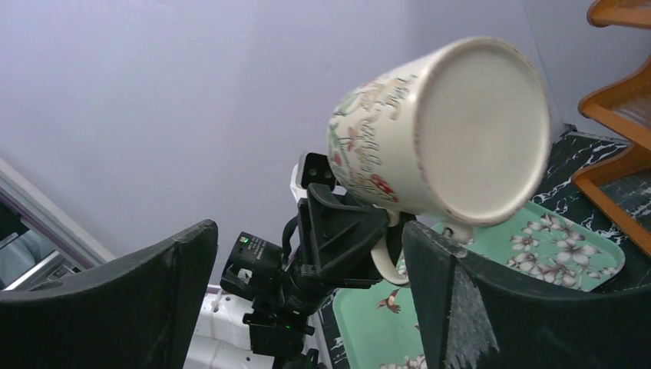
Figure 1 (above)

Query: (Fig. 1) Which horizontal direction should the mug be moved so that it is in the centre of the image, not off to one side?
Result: Left
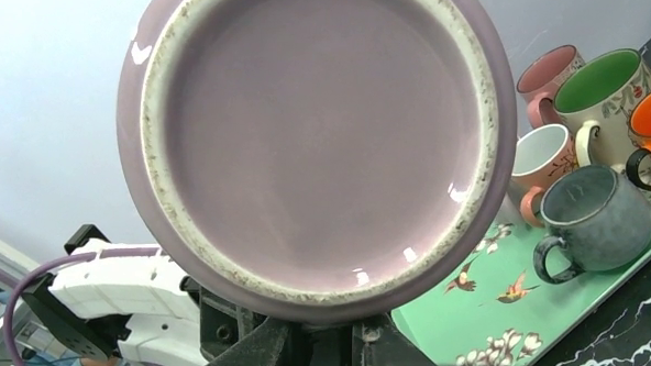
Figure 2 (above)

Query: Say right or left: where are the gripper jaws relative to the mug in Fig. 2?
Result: Left
